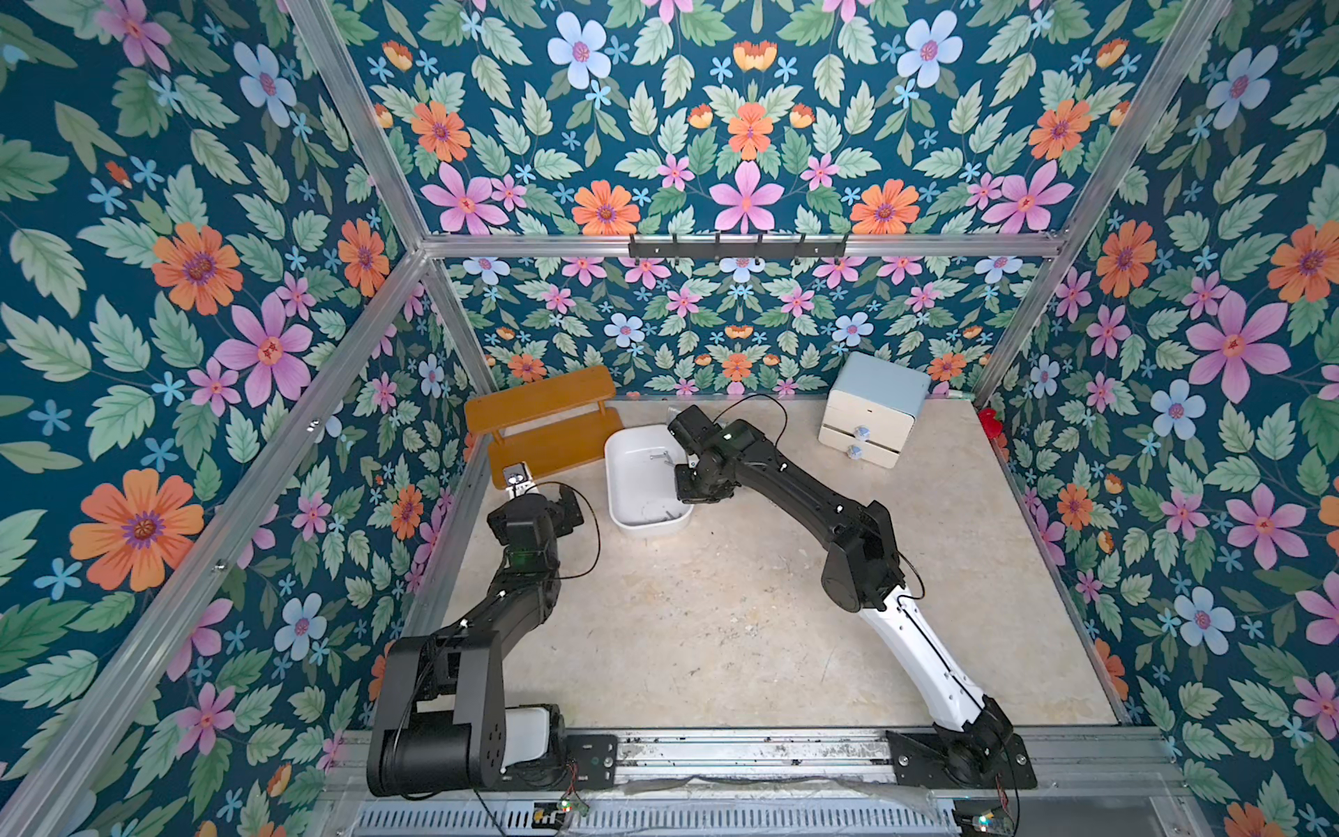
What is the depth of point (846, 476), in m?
1.10
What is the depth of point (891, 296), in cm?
106.3
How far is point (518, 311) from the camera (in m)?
1.08
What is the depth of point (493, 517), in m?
0.81
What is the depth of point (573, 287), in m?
1.03
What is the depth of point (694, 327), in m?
1.11
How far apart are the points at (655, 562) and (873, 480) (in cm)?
49.1
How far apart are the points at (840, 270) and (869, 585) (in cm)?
64.7
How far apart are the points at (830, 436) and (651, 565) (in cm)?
46.0
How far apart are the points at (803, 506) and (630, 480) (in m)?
0.51
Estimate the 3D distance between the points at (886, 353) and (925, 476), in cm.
29.2
